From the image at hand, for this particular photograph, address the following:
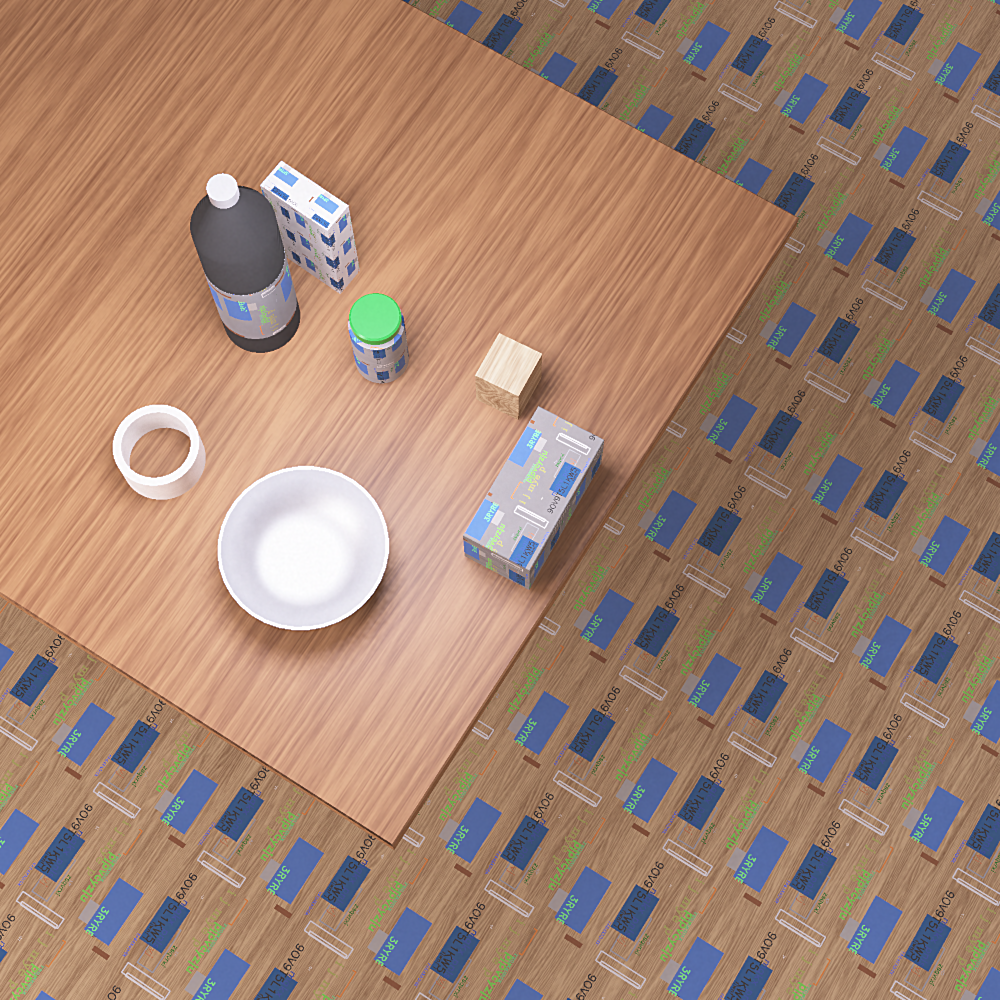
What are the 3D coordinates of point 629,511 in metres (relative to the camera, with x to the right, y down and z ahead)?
(0.191, 0.017, 2.781)

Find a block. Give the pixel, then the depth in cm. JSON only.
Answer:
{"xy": [508, 376], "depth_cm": 204.2}

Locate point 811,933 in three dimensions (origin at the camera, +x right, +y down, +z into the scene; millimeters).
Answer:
(427, 594, 2586)

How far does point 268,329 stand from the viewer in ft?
6.806

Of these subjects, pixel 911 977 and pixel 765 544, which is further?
pixel 765 544

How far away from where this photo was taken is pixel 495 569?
2.035 m

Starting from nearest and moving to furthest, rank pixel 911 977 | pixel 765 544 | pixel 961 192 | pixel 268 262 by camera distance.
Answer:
pixel 268 262, pixel 911 977, pixel 765 544, pixel 961 192

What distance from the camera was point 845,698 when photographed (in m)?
2.690

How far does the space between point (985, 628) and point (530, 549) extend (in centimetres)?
101.1

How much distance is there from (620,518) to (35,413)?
0.974 meters

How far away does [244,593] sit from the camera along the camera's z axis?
2.010 m

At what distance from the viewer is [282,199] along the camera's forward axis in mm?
2010

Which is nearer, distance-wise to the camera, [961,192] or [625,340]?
[625,340]

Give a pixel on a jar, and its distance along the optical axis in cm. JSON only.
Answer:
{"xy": [378, 338], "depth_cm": 200.2}

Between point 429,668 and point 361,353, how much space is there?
0.348m

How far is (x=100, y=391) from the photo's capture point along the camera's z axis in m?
2.116

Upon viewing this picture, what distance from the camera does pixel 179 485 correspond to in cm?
205.0

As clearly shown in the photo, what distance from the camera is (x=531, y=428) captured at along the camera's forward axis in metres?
2.017

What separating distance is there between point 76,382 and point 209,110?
1.214 feet
